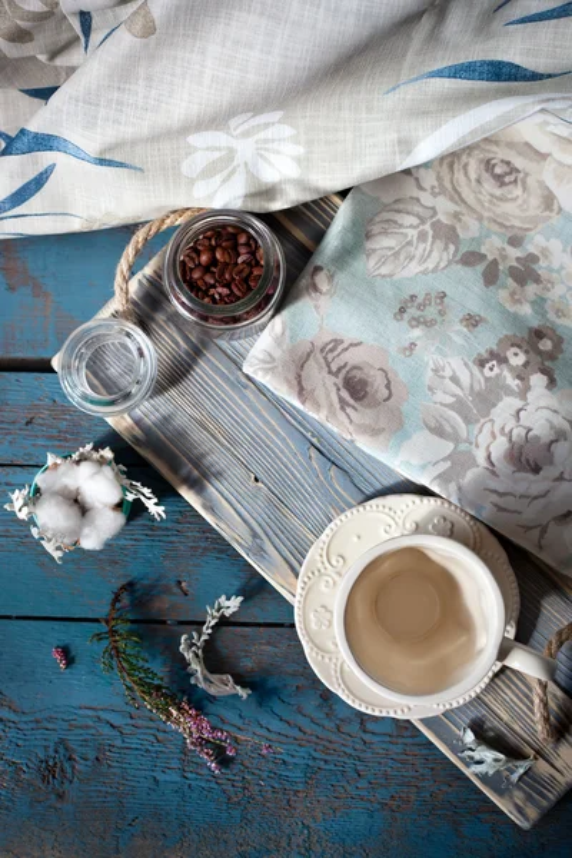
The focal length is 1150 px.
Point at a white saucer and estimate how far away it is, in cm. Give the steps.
Position in the image: (358, 544)
Edge pixels: (315, 672), (452, 504)
Size in pixels = sqrt((452 - 315)^2 + (672 - 504)^2) = 217 px
Real size ≈ 13.2 cm
Depth = focal length * real size / size in pixels = 1150 * 13.2 / 217 = 70.0 cm
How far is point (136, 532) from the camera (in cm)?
77.8
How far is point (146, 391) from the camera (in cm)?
71.5
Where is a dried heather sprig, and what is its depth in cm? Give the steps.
Position in the image: (156, 689)
Edge pixels: (103, 621), (219, 771)
Size in pixels = sqrt((219 - 103)^2 + (771 - 621)^2) = 190 px
Real size ≈ 12.7 cm
Depth = focal length * real size / size in pixels = 1150 * 12.7 / 190 = 76.9 cm
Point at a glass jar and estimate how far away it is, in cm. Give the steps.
Position in the image: (242, 308)
Edge pixels: (205, 212), (246, 335)
Size in pixels = sqrt((246 - 205)^2 + (335 - 212)^2) = 130 px
Real size ≈ 7.8 cm
Depth = focal length * real size / size in pixels = 1150 * 7.8 / 130 = 69.0 cm
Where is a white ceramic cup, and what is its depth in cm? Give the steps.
Position in the image: (488, 615)
Edge pixels: (348, 572), (551, 678)
Size in pixels = sqrt((551 - 348)^2 + (678 - 572)^2) = 229 px
Real size ≈ 12.7 cm
Depth = focal length * real size / size in pixels = 1150 * 12.7 / 229 = 63.8 cm
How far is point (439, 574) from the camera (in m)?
0.679
